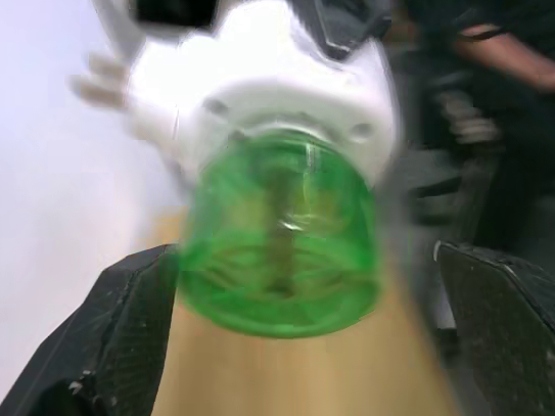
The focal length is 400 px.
Q: How far from the spot at (190, 274) is the spot at (296, 282)?
A) 73 mm
B) 43 mm
C) 127 mm
D) 25 mm
A: D
Q: Find the distance between the spot at (529, 37) and the camera.
A) 1951 mm
B) 905 mm
C) 195 mm
D) 420 mm
A: B
Q: What's nearer the camera in this picture, the spot at (347, 299) or the spot at (536, 44)?
A) the spot at (536, 44)
B) the spot at (347, 299)
A: B
Q: how far away is the spot at (190, 274) from the camera in this shot
A) 22 mm
B) 45 mm
C) 93 mm
A: C
Q: How far apart, point to point, are the spot at (236, 306) and the spot at (244, 116)?
A) 48 mm
B) 83 mm
A: A
